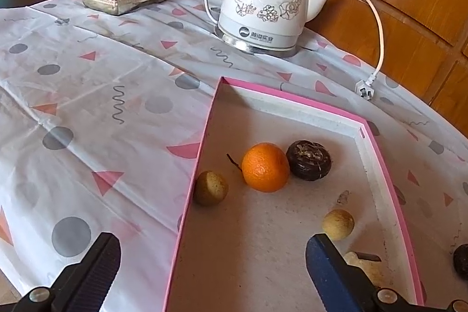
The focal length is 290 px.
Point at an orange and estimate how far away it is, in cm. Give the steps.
Pixel: (265, 166)
Edge pixels: (257, 144), (273, 191)
Apparent size = √((273 - 257)² + (191 - 144)²) = 50 px
Actual size ≈ 3.9 cm
Distance from the camera = focal length × actual size / apparent size = 290 × 3.9 / 50 = 22.6 cm
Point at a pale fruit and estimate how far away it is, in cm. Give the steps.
Pixel: (210, 187)
Edge pixels: (207, 206), (214, 172)
Apparent size = √((214 - 207)² + (206 - 172)²) = 35 px
Actual size ≈ 2.5 cm
Distance from the camera = focal length × actual size / apparent size = 290 × 2.5 / 35 = 20.7 cm
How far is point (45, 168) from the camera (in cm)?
21.1
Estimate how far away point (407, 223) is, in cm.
25.2
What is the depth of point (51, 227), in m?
0.181
